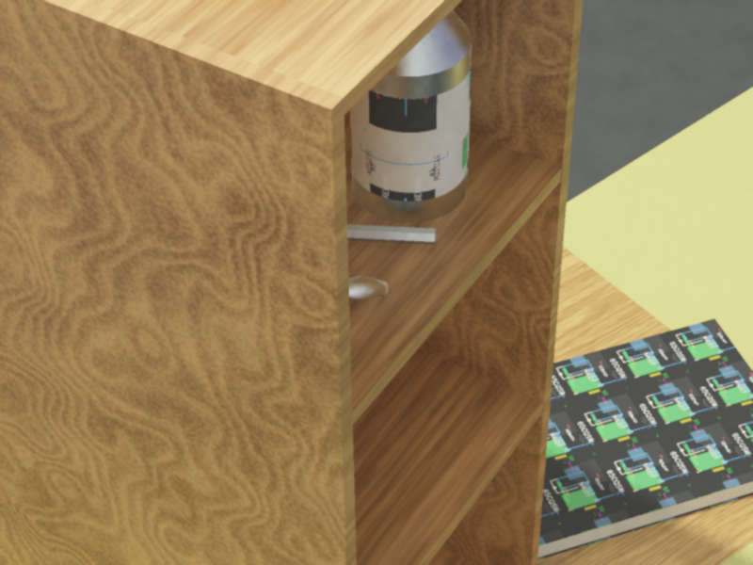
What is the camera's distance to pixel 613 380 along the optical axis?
138.8cm

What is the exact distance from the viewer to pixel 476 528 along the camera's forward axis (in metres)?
1.246

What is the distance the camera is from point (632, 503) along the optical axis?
51.16 inches

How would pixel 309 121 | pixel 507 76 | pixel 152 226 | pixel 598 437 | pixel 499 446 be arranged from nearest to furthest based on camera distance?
pixel 309 121 → pixel 152 226 → pixel 507 76 → pixel 499 446 → pixel 598 437

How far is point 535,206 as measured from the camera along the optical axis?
984mm

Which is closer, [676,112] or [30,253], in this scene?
[30,253]

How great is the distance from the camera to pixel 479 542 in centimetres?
125.4

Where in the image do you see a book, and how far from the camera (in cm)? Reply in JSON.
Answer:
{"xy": [646, 435], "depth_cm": 134.7}

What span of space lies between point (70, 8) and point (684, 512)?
696mm

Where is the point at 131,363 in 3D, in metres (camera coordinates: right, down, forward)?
(-0.125, 0.042, 0.929)

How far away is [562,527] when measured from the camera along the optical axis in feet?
4.212

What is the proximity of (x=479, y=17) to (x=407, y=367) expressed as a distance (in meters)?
0.270

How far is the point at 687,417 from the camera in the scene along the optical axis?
1.360 meters

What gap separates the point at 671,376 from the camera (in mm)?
1391

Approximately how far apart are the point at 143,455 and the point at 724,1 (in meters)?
2.171

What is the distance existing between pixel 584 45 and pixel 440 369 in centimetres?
180.3

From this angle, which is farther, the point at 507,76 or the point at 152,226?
the point at 507,76

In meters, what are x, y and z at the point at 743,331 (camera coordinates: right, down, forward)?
(0.292, 0.039, 1.450)
